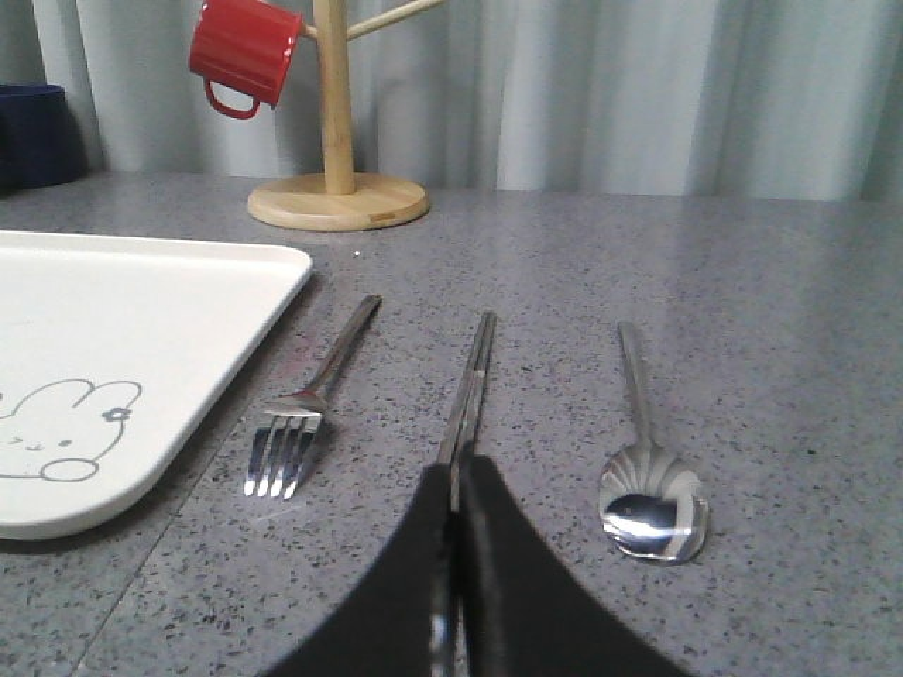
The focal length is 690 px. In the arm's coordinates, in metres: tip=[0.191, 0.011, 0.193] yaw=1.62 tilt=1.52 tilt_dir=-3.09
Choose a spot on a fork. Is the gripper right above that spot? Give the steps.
Fork: at (308, 402)
Going straight down, the gripper lands: below the image
Gap right in the image ≈ -0.065 m
Gap up in the image ≈ 0.162 m
Image right, in the arm's axes = (cos(yaw), sin(yaw)) = (cos(1.62), sin(1.62)) = (-0.049, 0.999)
Image up, in the arm's axes = (-sin(yaw), cos(yaw)) = (-0.999, -0.049)
Move = gap right · image right + gap up · image up = -0.065 · (-0.049, 0.999) + 0.162 · (-0.999, -0.049) = (-0.159, -0.073) m
New position = tip + move = (0.191, 0.011) + (-0.159, -0.073) = (0.032, -0.062) m
Length of the move = √((-0.159)² + (-0.073)²) = 0.175 m
Lined up (within 0.02 m)? 0.175 ≥ 0.02, so no
